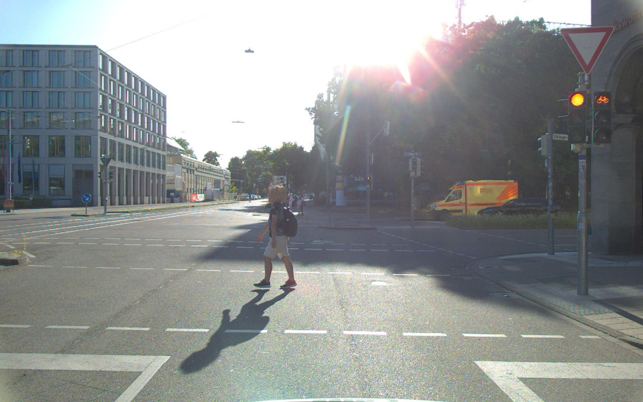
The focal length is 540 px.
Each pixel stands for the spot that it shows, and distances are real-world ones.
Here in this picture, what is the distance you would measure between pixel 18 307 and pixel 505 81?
1594 inches

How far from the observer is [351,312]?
25.1 ft

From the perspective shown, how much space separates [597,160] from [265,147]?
219ft

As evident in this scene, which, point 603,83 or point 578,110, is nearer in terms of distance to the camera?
point 578,110

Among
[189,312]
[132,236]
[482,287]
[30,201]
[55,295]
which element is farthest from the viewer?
[30,201]

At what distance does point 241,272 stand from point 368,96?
37.0 metres

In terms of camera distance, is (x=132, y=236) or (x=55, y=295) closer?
(x=55, y=295)

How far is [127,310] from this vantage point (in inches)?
292

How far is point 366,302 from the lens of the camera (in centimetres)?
832

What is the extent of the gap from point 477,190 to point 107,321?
33730 millimetres

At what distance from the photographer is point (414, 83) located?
4715 centimetres

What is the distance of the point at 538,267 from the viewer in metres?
12.0

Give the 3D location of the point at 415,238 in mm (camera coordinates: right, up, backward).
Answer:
(3339, -1447, -20264)

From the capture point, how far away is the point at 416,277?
11.1m

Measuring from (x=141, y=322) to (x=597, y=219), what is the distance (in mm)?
12374

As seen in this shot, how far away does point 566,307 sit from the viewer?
8.08m

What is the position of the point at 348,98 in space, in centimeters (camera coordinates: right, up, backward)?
(208, 881, -5065)

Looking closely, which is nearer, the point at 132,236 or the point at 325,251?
the point at 325,251

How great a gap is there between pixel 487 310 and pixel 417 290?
1.80m

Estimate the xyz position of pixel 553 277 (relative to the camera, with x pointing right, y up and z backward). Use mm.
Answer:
(4477, -1500, -10664)

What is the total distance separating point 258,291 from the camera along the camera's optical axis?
8.96m

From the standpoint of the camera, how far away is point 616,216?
45.4 ft

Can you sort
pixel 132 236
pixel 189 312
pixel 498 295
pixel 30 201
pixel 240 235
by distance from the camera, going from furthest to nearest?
pixel 30 201
pixel 240 235
pixel 132 236
pixel 498 295
pixel 189 312
